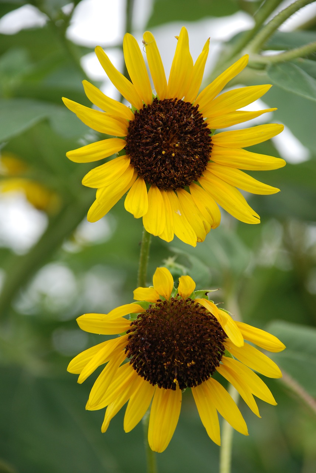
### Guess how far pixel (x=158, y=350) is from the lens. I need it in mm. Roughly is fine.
275 millimeters

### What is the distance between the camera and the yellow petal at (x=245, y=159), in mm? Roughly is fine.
282 millimeters

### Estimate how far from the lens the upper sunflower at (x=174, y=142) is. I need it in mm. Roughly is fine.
302 millimeters

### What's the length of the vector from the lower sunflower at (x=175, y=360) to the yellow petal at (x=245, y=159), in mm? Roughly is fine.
78 millimeters

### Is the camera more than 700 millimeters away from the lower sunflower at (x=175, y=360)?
No

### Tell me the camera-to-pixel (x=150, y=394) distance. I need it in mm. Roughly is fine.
279 millimeters

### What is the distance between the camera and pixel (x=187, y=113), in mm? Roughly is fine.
292 millimeters

